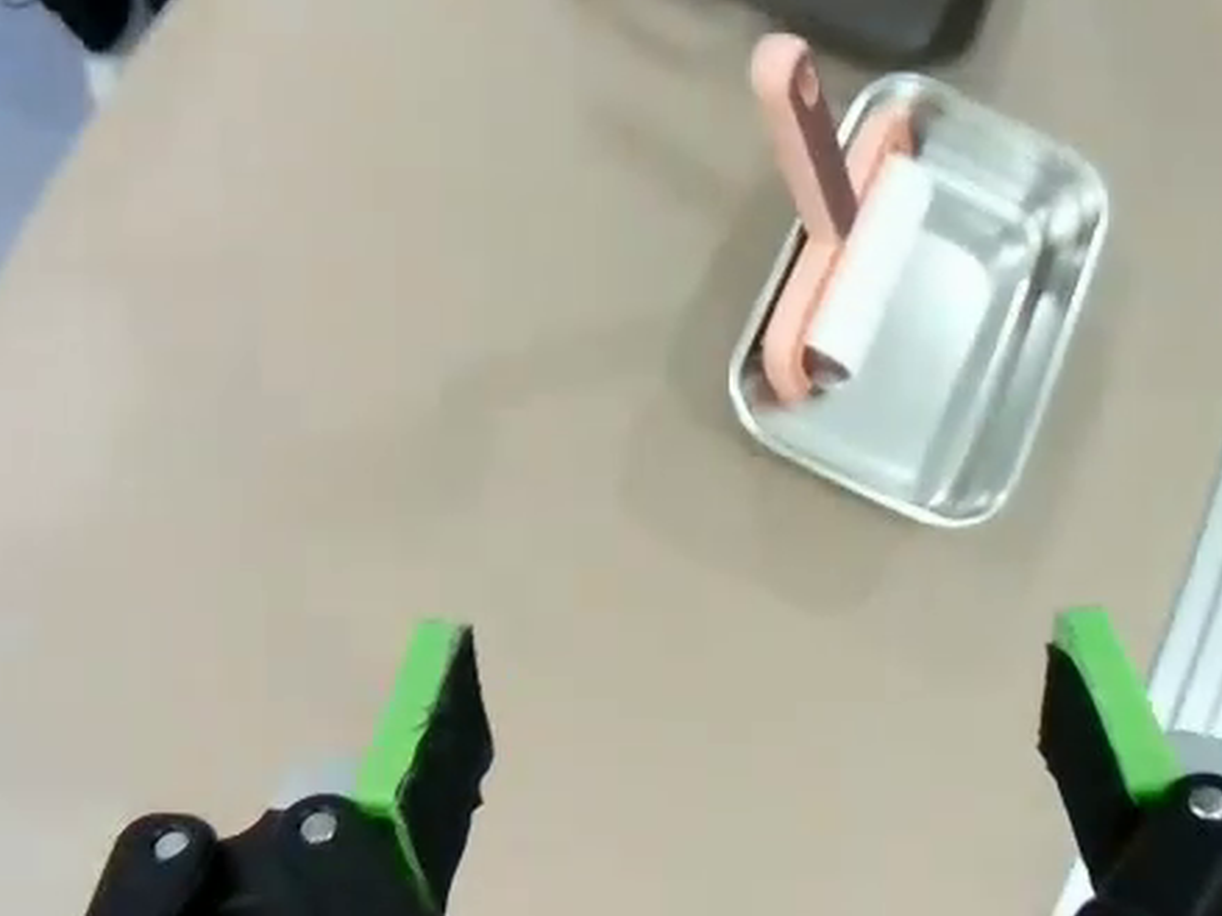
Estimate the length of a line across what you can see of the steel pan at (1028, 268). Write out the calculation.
Physical size ~ 18.5 cm
Opposite edges: (841, 487), (1017, 120)
Size in pixels = sqrt((1017 - 841)**2 + (487 - 120)**2) = 407 px
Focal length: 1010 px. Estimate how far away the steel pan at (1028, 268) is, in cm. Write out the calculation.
Distance from the camera = focal length * physical size / size in pixels = 1010 * 18.5 / 407 = 45.9 cm
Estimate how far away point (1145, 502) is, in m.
0.470
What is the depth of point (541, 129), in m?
0.469
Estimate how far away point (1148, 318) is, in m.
0.495
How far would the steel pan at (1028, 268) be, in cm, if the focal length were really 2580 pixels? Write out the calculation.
Distance from the camera = focal length * physical size / size in pixels = 2580 * 18.5 / 407 = 117.3 cm
